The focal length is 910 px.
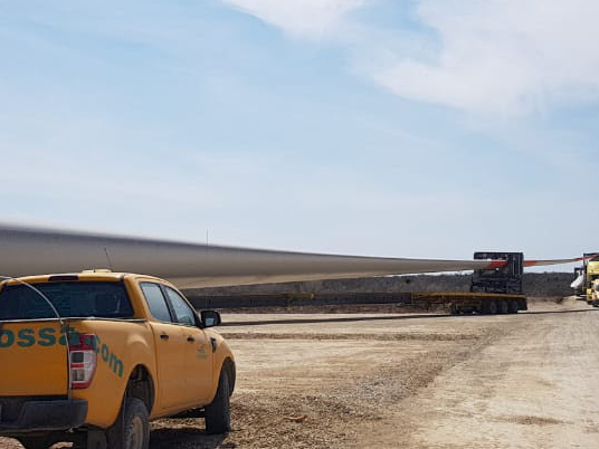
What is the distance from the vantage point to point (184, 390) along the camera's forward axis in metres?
9.36

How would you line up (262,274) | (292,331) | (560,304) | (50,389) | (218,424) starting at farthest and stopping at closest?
(560,304) → (262,274) → (292,331) → (218,424) → (50,389)

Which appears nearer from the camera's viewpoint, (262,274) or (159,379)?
(159,379)

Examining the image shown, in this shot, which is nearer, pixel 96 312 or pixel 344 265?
pixel 96 312

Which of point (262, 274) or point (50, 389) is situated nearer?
point (50, 389)

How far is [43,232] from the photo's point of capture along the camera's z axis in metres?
34.3

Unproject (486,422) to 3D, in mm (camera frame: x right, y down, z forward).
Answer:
(2347, 2489, 11366)

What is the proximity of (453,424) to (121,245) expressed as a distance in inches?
1102

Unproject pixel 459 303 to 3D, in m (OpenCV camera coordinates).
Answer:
(9.25, 4.56, 52.60)

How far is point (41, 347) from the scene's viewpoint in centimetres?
737

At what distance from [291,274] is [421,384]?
29121mm

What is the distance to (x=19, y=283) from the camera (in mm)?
8775

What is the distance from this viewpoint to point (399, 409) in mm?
12795

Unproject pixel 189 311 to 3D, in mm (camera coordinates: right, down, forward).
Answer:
(-1250, 988, 10371)

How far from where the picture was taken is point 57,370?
7.34 meters

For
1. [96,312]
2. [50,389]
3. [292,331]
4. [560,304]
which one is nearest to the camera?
[50,389]

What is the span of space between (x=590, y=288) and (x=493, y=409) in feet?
179

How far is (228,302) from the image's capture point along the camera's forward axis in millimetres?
55897

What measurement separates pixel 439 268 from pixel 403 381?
3753 centimetres

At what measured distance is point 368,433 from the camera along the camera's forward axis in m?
10.6

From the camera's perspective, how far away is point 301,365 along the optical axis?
66.8ft

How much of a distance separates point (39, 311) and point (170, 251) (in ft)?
100

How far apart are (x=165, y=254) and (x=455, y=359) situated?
64.6 feet
